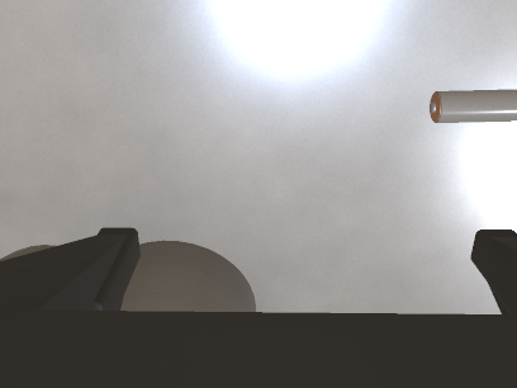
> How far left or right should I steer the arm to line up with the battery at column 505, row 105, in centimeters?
Roughly 6.8 centimeters to the right.
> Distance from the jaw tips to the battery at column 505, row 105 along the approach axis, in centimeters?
That'd be 5.5 centimeters.
